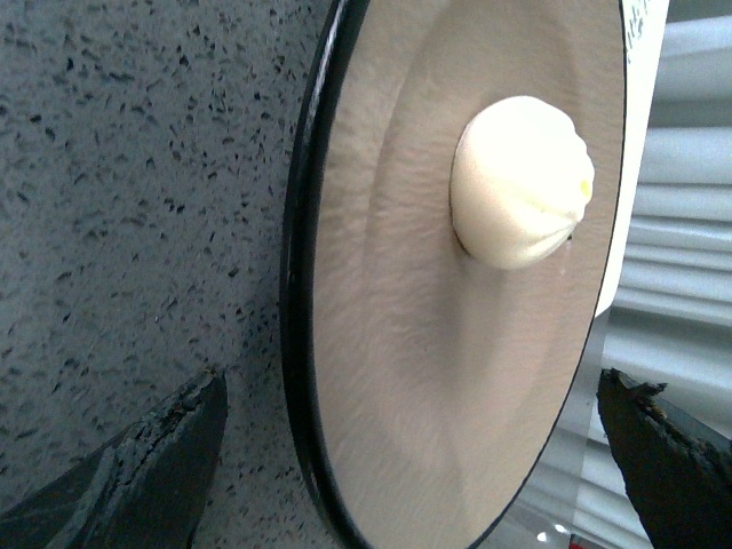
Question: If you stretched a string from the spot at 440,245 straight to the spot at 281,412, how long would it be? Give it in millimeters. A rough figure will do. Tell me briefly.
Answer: The estimated distance from the spot at 281,412 to the spot at 440,245 is 75mm.

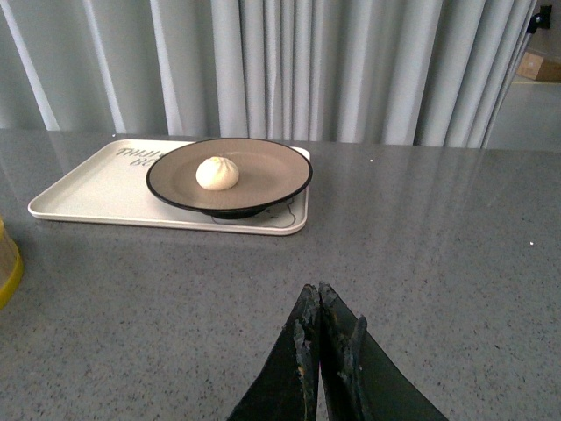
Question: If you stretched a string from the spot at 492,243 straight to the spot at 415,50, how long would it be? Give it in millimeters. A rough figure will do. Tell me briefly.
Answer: The estimated distance from the spot at 415,50 to the spot at 492,243 is 374mm.

